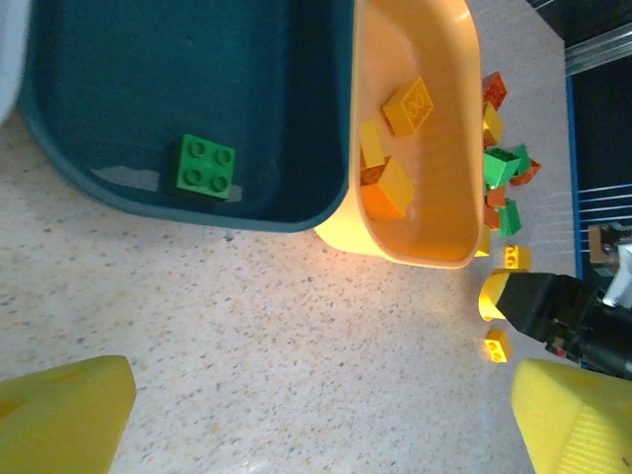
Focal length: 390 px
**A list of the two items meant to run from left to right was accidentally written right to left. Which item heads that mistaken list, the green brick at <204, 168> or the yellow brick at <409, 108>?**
The yellow brick.

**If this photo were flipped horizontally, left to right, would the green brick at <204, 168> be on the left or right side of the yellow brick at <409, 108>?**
Right.

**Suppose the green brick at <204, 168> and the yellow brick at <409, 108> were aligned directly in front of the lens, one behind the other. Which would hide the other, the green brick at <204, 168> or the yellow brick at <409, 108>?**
The green brick.

